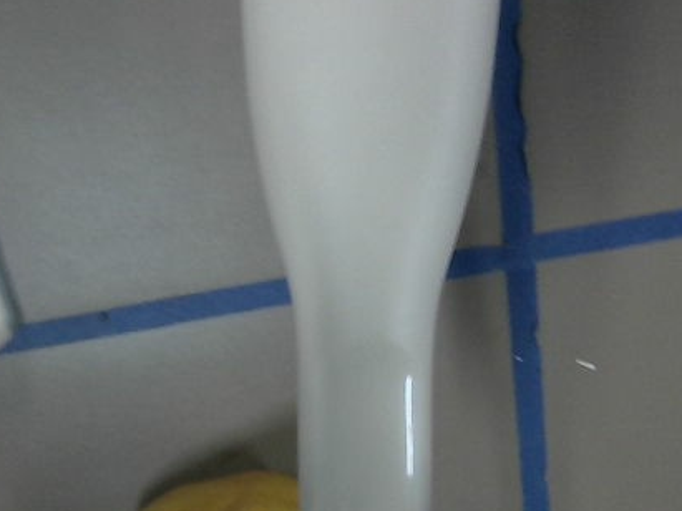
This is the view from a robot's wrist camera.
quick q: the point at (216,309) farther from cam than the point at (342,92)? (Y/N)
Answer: Y
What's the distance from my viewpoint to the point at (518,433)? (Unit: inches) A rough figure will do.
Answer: 11
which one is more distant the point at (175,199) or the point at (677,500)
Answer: point at (677,500)
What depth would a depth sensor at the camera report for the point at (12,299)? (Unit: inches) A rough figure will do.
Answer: 10
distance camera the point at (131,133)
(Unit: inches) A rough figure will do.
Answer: 9
